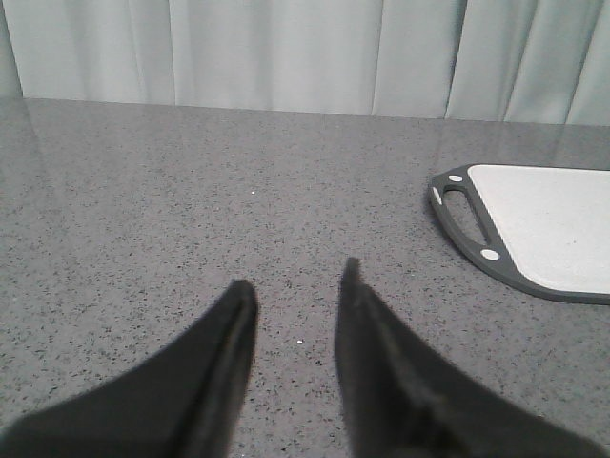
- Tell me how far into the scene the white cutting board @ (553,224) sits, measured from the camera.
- 45.8 centimeters
